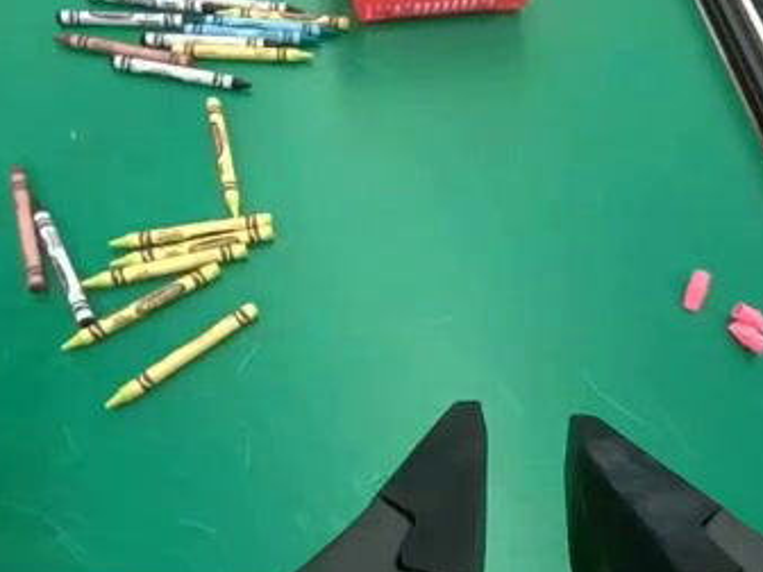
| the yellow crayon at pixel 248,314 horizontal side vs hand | Left. |
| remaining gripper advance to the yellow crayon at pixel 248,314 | 28.7 centimeters. |
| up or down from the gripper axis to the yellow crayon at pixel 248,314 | Down. |
